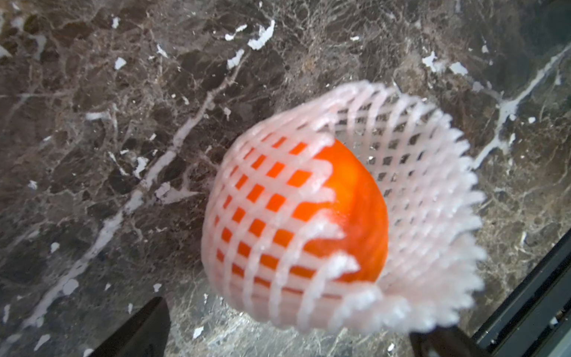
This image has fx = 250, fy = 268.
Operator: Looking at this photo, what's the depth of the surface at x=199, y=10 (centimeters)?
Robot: 13.8
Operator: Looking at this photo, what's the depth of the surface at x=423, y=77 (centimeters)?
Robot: 17.2
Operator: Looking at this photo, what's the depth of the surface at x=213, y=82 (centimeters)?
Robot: 14.1
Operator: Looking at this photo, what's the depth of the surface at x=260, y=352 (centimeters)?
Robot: 15.5
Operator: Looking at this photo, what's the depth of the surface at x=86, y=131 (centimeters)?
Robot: 12.9
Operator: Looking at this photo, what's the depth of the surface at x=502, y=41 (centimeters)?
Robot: 18.6
